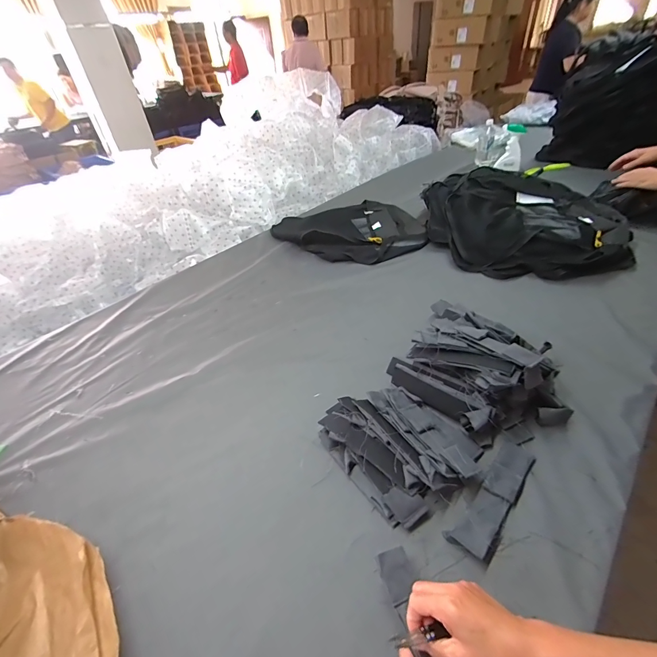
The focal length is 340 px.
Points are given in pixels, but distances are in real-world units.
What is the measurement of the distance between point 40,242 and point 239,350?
1.48 meters

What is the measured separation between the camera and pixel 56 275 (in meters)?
1.53

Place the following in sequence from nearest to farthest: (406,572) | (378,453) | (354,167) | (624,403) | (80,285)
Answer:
(406,572)
(378,453)
(624,403)
(80,285)
(354,167)

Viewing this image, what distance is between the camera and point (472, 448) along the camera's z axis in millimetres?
572

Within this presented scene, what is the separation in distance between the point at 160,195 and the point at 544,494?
189.9 cm

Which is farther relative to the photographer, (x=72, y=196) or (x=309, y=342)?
(x=72, y=196)

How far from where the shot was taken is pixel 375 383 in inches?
27.28

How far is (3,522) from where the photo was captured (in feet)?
1.61

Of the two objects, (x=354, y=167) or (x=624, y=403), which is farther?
(x=354, y=167)

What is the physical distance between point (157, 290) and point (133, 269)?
733 millimetres

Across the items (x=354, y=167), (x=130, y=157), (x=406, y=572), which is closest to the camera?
(x=406, y=572)

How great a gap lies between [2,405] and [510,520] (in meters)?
1.03

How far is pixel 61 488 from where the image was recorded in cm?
57.8

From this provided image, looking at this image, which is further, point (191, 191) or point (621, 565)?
point (191, 191)

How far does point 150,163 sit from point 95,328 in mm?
1452

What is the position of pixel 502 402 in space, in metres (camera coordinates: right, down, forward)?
(0.313, 0.133, 0.608)

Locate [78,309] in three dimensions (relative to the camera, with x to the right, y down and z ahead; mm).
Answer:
(-1069, -80, 1445)

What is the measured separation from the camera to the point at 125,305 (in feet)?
3.49

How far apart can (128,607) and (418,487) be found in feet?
1.39

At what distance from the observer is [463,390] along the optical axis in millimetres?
609

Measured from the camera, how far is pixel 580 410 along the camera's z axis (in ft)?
2.03

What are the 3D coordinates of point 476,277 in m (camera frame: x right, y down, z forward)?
(0.432, -0.150, 0.989)

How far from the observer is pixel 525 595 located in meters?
0.43
